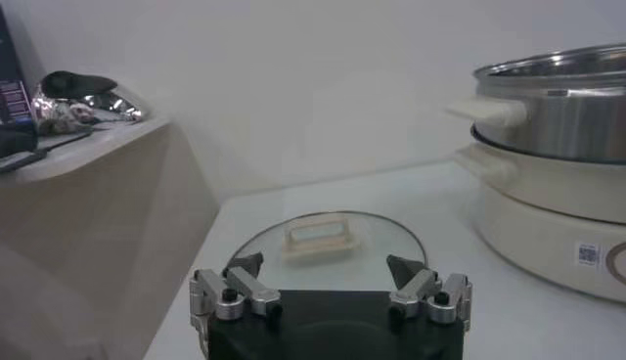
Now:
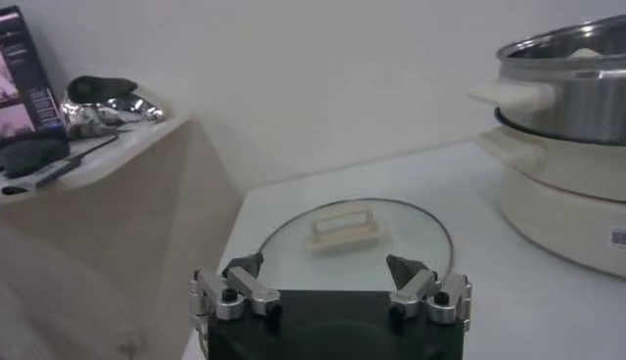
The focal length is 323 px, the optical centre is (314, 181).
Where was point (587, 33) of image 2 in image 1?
[556, 62]
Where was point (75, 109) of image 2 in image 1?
[49, 104]
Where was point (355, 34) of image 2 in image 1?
[341, 50]
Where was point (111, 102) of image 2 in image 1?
[88, 99]
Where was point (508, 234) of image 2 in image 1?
[481, 250]
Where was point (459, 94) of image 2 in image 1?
[438, 114]
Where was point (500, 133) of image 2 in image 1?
[475, 149]
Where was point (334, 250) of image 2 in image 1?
[308, 261]
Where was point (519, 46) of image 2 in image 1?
[495, 69]
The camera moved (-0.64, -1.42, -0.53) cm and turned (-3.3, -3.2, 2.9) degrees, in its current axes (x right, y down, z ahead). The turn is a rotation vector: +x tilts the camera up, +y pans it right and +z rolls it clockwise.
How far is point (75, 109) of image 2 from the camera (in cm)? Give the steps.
In image 1: (49, 104)
Lens distortion: small
Corrected for the turn = (49, 104) rotated by (3.3, 3.2, -2.9) degrees = (71, 101)
Shift in y = 101 - 109 = -8 px, too small to triangulate
Depth ≈ 60.8 cm
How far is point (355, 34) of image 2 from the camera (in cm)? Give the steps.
In image 1: (341, 50)
Lens distortion: small
Corrected for the turn = (341, 50) rotated by (3.3, 3.2, -2.9) degrees = (353, 25)
Shift in y = 25 - 34 = -9 px, too small to triangulate
Depth ≈ 62.6 cm
